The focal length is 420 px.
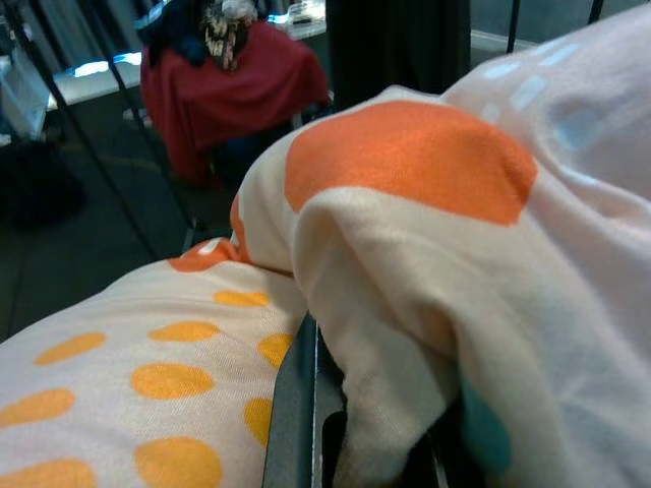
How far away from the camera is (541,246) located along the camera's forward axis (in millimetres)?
70

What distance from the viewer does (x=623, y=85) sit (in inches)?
3.57

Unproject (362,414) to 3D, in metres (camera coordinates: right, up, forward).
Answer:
(0.005, -0.025, 0.062)

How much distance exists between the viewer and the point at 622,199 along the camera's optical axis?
0.078m

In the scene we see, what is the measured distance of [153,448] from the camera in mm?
68

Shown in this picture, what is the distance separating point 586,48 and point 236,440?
0.120m

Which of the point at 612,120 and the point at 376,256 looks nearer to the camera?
the point at 376,256

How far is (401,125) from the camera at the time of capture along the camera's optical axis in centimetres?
7.4

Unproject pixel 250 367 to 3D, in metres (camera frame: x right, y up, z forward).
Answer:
(-0.017, -0.027, 0.092)

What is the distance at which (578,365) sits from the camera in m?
0.063

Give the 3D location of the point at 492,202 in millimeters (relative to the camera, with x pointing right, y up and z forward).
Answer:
(28, 7, 70)

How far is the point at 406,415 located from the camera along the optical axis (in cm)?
6.0

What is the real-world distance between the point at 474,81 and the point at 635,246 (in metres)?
0.068

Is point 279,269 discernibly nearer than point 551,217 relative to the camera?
No

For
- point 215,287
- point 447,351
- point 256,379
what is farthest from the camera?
point 215,287

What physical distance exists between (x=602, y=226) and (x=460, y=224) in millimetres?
29

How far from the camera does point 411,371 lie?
0.200 ft

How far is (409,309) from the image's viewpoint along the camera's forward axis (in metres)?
0.060

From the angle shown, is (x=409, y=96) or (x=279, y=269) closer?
(x=409, y=96)

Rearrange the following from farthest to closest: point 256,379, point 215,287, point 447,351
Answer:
point 215,287 > point 256,379 > point 447,351

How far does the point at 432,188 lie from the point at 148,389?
63mm

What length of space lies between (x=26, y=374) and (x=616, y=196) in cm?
12.5

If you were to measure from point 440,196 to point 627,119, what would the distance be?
54 millimetres
